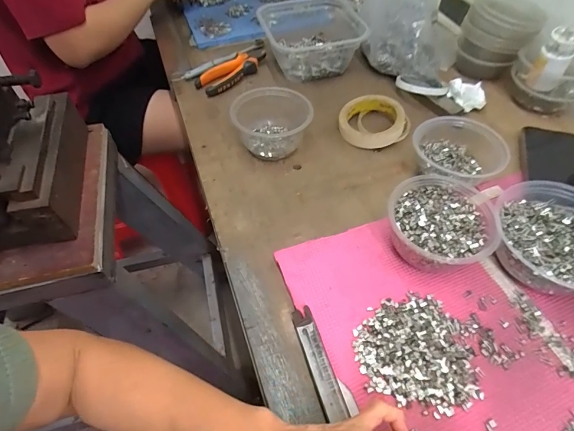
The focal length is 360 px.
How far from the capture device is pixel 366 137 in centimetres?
54.1

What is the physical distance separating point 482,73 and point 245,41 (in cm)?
45.3

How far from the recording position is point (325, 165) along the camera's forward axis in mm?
531

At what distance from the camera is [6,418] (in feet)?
0.802

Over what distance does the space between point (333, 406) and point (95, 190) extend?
1.497 feet

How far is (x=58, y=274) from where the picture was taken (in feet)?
1.570

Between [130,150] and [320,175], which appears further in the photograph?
[130,150]

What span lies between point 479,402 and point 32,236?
552 millimetres

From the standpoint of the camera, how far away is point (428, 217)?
1.299 feet

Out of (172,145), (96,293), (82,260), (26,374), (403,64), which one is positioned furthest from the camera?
(172,145)

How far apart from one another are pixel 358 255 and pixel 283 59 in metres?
0.396

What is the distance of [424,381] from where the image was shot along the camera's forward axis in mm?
341

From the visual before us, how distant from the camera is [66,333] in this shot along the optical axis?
335mm

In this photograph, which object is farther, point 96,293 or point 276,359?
point 96,293

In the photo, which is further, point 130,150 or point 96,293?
point 130,150

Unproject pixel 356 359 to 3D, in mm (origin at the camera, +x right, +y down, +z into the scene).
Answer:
(69, 142, 357)

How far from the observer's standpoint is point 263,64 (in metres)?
0.679

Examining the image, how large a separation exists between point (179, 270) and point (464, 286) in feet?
3.194

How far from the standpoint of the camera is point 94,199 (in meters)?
0.542

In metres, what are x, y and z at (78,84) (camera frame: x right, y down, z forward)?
(-0.455, -0.285, 0.789)

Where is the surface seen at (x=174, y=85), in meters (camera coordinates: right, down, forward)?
(-0.203, -0.235, 0.653)

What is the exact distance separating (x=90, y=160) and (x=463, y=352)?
580 mm

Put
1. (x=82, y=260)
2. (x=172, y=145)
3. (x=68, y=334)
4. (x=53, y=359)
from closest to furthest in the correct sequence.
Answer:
(x=53, y=359), (x=68, y=334), (x=82, y=260), (x=172, y=145)
